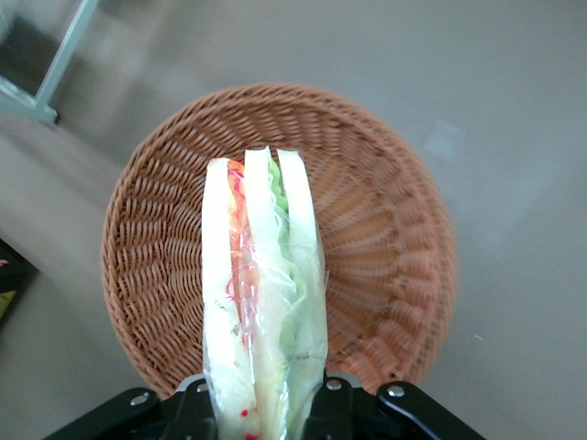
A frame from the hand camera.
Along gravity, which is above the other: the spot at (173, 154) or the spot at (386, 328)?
It's the spot at (173, 154).
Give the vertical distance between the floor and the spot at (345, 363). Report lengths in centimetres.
It's 2 cm up.
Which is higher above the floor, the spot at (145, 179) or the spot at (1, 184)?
The spot at (145, 179) is higher.
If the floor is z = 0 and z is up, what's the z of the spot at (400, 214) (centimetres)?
It's 3 cm up.
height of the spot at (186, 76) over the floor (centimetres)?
Its height is 0 cm.
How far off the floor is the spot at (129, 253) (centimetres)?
It's 4 cm up.
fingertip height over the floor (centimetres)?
The drop is 18 cm.
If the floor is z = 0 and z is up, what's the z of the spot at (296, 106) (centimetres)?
Its height is 5 cm.
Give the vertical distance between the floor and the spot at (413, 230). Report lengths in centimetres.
It's 4 cm up.
